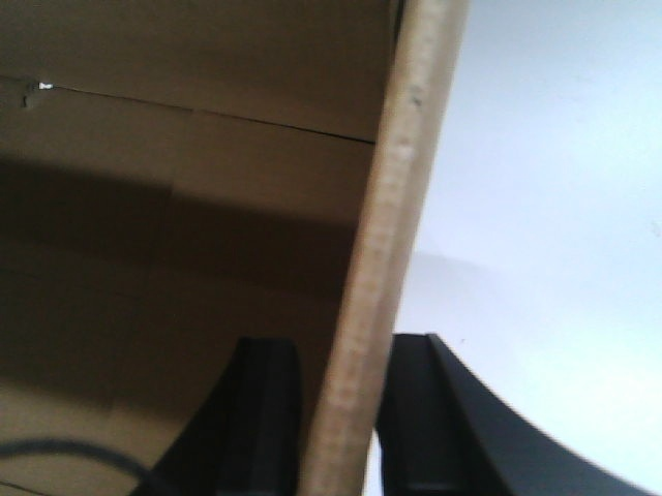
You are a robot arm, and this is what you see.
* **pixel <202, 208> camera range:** 34.4cm
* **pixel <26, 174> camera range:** 36.9cm
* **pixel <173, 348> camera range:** 32.7cm
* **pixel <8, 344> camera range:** 33.5cm
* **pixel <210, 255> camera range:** 33.9cm
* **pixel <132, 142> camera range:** 35.9cm
